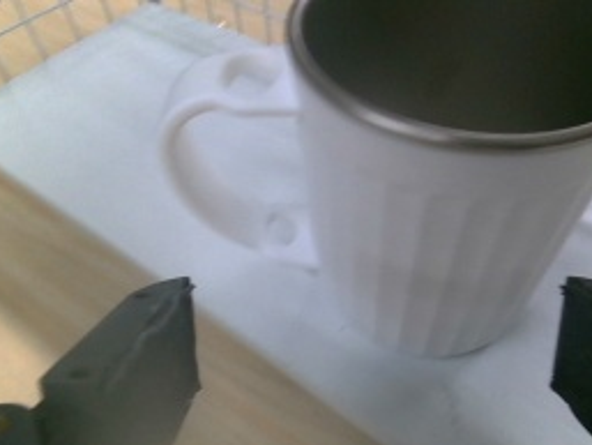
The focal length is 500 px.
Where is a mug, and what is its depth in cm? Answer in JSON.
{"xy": [438, 164], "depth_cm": 9.8}
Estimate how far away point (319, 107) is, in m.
0.10
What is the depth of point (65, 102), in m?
0.27
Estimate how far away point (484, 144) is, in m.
0.09
